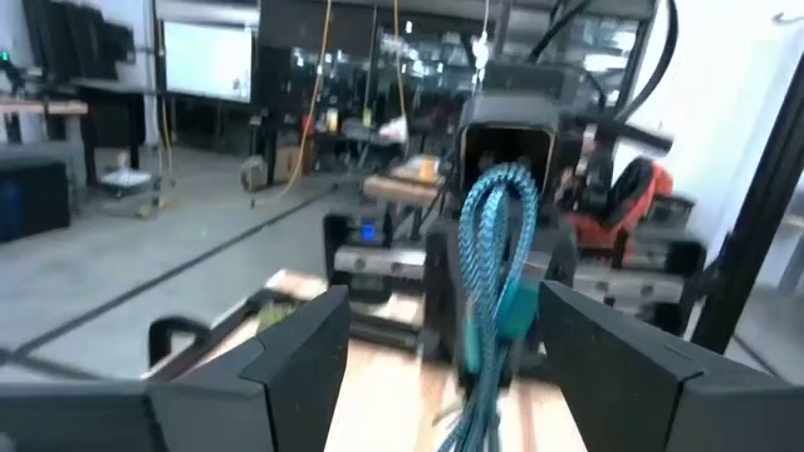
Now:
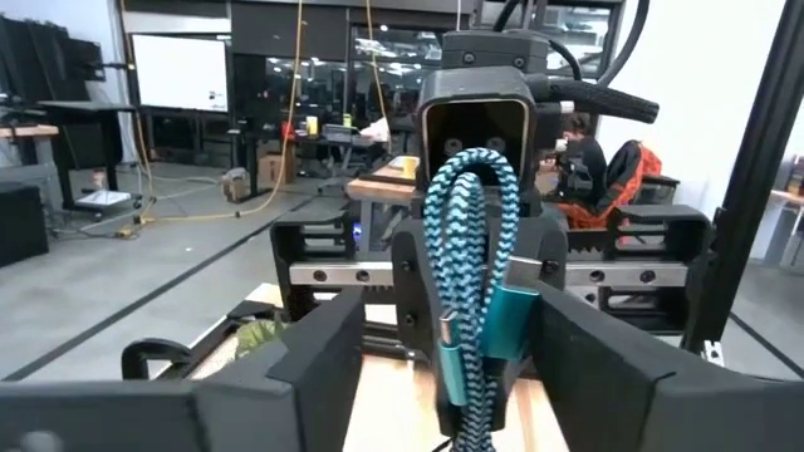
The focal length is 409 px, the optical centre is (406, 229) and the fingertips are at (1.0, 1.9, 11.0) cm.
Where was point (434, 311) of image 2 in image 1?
[459, 298]
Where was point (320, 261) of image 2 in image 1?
[361, 252]
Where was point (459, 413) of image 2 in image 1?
[472, 381]
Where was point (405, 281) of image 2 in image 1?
[433, 275]
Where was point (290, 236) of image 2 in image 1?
[339, 226]
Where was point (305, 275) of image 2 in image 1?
[347, 263]
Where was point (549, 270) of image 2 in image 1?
[559, 276]
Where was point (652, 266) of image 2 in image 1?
[652, 283]
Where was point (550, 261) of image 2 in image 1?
[561, 268]
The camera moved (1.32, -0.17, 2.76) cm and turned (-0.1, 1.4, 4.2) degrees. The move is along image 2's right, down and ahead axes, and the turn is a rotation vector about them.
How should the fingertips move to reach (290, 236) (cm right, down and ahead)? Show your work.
Match in image 1: (339, 226)
Lens distortion: small
With the camera's turn undone = (339, 226) rotated by (0.1, -1.4, -4.2) degrees = (329, 231)
Parallax in x = 329 - 290 = 39 px
Pixels from centre = 329 - 406 = -77 px
Depth = (focal length × move right - pixels from centre × move ahead) / parallax = (409 × 1.32 - (-77) × 2.76) / 39 = (539.88 - (-212.52)) / 39 = 752.4 / 39 = 19.3 cm
Right of the camera = (x - centre x) × depth / focal length = (290 - 406) × 19.3 / 409 = -5.5 cm
Down from the camera = (y - centre y) × depth / focal length = (236 - 229) × 19.3 / 409 = 0.3 cm
From the fingertips = (right, down, depth) - fingertips = (-5.5, 0.3, 19.3) - (1.0, 1.9, 11.0) = (-6.5, -1.6, 8.3) cm
If I closed now, would that point be between the fingertips? no
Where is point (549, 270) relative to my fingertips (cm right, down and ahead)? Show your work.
Match in image 1: (559, 276)
Lens distortion: small
With the camera's turn undone = (559, 276) rotated by (0.1, -1.4, -4.2) degrees = (551, 264)
Parallax in y = 264 - 270 = -6 px, too small to triangulate
Depth ≈ 14.6 cm
Right of the camera = (x - centre x) × depth / focal length = (549 - 406) × 14.6 / 409 = 5.1 cm
Down from the camera = (y - centre y) × depth / focal length = (270 - 229) × 14.6 / 409 = 1.5 cm
From the fingertips = (right, down, depth) - fingertips = (5.1, 1.5, 14.6) - (1.0, 1.9, 11.0) = (4.1, -0.4, 3.6) cm
If I closed now, would that point be between the fingertips? no
